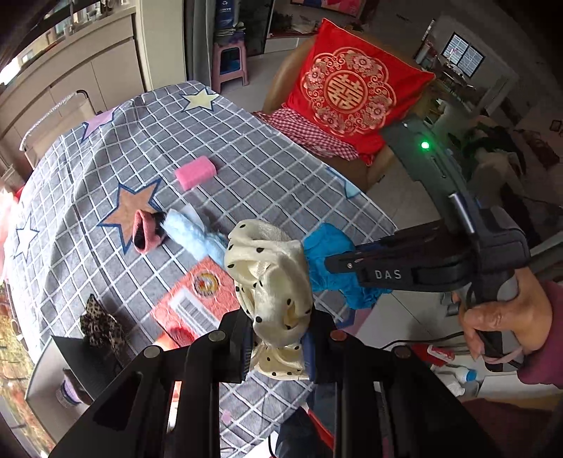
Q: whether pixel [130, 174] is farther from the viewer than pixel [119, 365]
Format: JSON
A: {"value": true}
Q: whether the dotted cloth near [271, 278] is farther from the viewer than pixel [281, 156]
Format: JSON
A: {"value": false}
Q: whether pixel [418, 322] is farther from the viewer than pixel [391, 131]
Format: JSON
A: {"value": true}
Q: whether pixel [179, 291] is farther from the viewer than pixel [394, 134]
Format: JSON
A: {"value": true}
